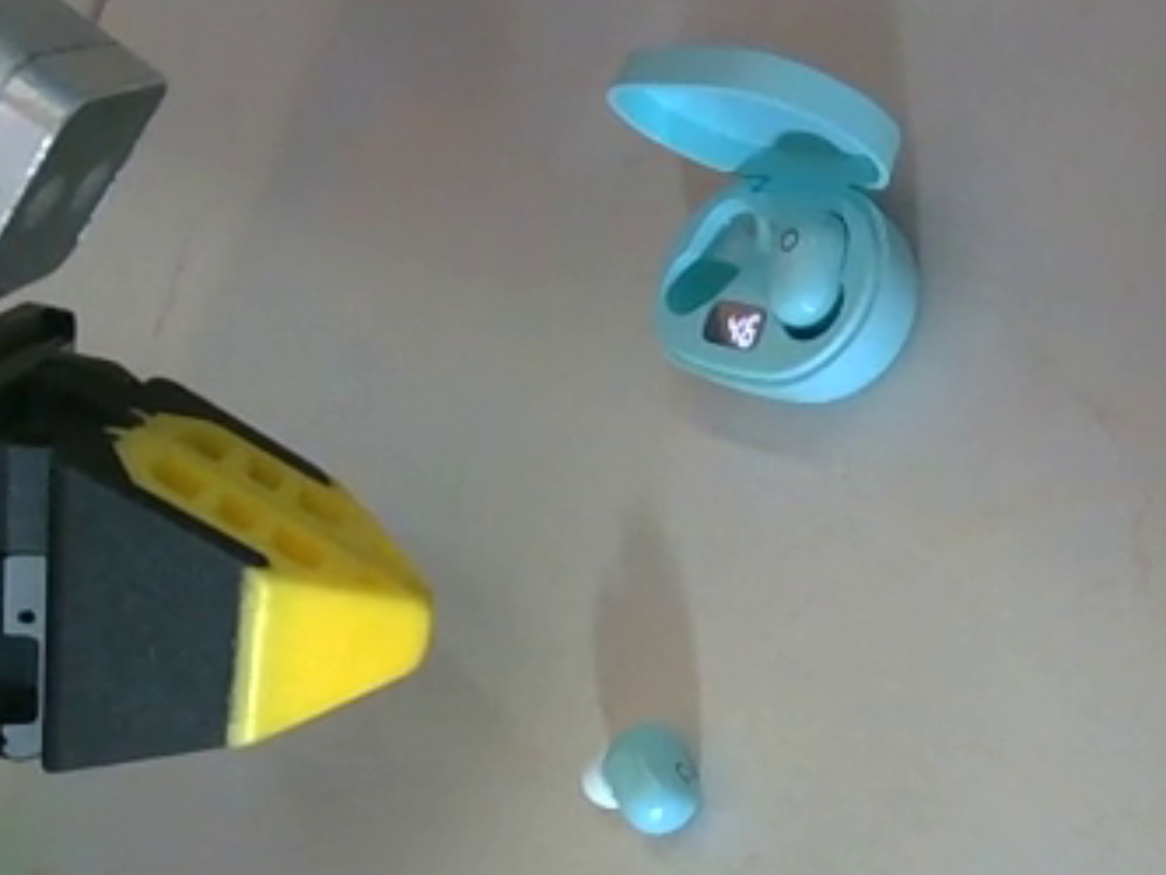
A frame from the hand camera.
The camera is 19 cm above the table.
